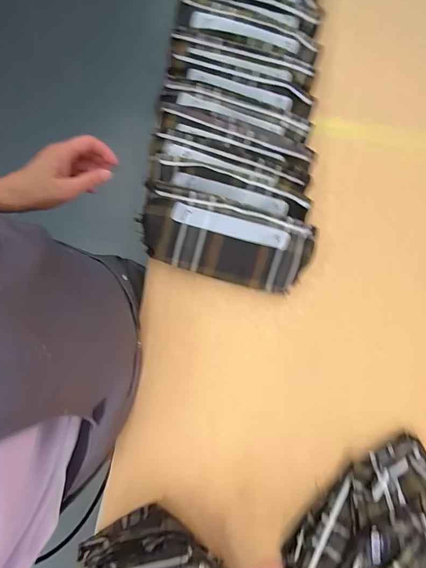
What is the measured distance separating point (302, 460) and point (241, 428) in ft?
0.294

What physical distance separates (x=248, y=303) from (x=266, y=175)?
0.191 meters

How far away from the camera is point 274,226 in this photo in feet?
1.637

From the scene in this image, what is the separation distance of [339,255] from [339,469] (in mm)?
294

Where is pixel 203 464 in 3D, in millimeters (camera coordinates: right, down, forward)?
(-12, 240, 531)

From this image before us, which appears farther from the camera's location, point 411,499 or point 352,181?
point 352,181

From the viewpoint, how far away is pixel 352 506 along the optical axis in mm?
499

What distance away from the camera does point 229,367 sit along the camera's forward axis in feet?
1.780

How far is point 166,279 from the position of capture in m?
0.541

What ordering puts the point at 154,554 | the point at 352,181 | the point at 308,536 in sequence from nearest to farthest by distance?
the point at 154,554, the point at 308,536, the point at 352,181

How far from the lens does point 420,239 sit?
590 millimetres

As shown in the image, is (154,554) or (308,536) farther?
(308,536)

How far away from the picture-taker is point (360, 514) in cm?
49.4

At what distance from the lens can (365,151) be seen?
57.0cm

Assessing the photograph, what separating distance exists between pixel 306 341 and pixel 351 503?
0.205m

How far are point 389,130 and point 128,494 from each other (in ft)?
2.212

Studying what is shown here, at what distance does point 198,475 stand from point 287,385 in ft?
0.551

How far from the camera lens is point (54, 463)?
0.923 ft

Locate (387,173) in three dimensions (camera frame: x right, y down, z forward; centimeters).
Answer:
(29.2, -18.4, 58.0)

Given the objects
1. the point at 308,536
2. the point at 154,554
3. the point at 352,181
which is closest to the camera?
the point at 154,554

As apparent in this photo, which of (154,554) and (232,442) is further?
(232,442)

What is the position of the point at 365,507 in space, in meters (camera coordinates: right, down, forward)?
(0.195, 0.279, 0.496)

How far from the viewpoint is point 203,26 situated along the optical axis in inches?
20.88
